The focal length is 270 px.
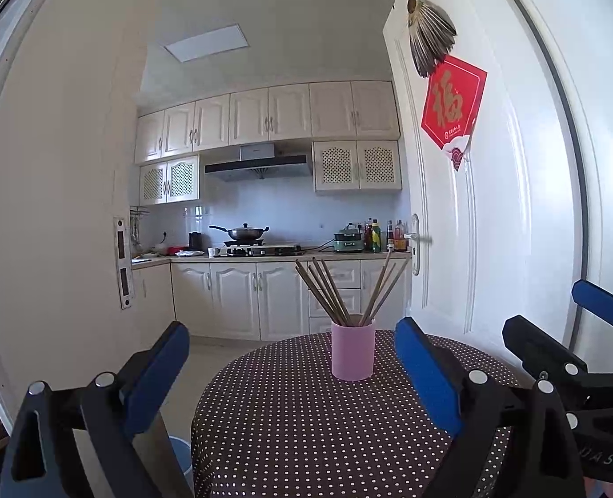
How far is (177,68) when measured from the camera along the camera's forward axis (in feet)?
5.44

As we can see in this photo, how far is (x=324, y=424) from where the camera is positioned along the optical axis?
0.32 metres

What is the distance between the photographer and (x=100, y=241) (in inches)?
11.75

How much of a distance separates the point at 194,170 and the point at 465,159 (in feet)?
7.59

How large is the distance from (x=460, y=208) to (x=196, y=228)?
2492 millimetres

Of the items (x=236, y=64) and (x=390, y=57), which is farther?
(x=236, y=64)

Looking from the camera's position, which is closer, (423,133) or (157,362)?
(157,362)

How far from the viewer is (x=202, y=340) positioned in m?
2.21

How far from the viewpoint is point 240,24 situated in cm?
127.5

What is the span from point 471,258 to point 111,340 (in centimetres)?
83.1

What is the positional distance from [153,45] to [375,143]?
1929 millimetres

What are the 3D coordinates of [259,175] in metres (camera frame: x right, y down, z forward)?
(-0.418, -0.662, 2.390)

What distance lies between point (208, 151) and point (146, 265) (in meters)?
1.15

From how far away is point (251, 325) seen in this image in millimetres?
2140

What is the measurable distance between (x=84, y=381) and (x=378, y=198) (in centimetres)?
247.5

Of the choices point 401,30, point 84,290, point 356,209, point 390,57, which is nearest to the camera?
point 84,290

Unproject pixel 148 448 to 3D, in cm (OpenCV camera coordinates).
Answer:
(-26.1, 34.2, 31.7)

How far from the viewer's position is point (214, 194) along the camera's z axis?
2610 millimetres

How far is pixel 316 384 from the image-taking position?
0.44 metres

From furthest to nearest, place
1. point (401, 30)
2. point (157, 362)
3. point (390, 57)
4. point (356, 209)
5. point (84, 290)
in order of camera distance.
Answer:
1. point (356, 209)
2. point (390, 57)
3. point (401, 30)
4. point (84, 290)
5. point (157, 362)

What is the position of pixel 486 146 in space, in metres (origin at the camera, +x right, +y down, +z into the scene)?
(0.463, -0.258, 0.558)

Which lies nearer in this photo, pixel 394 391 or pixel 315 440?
pixel 315 440

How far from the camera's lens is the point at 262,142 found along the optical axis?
7.206 feet
